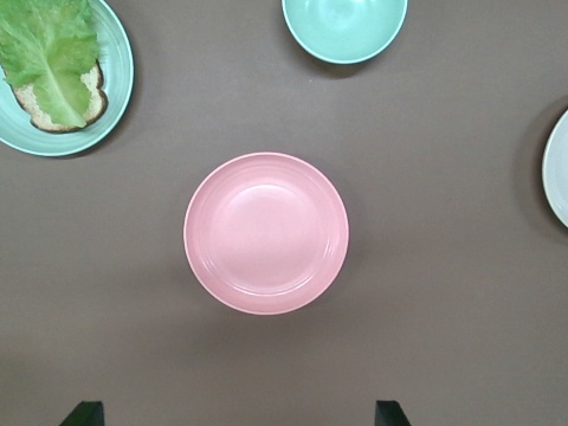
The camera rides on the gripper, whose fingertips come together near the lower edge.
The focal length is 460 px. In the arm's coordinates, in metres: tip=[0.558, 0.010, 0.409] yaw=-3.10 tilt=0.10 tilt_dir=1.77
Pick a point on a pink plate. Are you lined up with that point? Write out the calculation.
Pink plate: at (266, 233)
Going straight down, the gripper lands at: (256, 225)
Error right in the image: about 0.013 m
Error up in the image: about -0.011 m
Image right, in the arm's axes = (cos(yaw), sin(yaw)) = (cos(-3.10), sin(-3.10)) = (-0.999, -0.042)
Image up, in the arm's axes = (-sin(yaw), cos(yaw)) = (0.042, -0.999)
Move = error right * image right + error up * image up = 0.013 * (-0.999, -0.042) + (-0.011) * (0.042, -0.999) = (-0.013, 0.010) m
Goal = tip + move = (0.558, 0.010) + (-0.013, 0.010) = (0.545, 0.020) m
Distance to move = sqrt((-0.013)^2 + 0.010^2) = 0.016 m
Lined up (within 0.02 m)? 0.016 < 0.02, so yes
